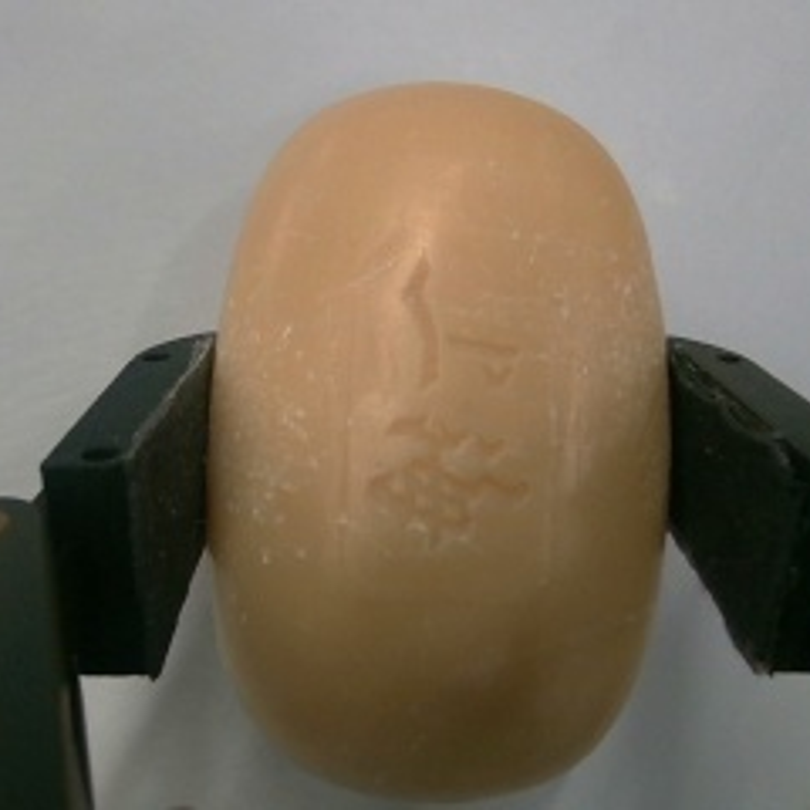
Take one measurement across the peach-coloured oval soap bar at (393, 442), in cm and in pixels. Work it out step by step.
Physical size: about 5.4 cm
Edges: (210, 442), (666, 442)
Size in pixels = 666 - 210 = 456 px
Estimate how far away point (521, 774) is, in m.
0.081
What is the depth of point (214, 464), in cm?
8.6
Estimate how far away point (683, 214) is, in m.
0.127
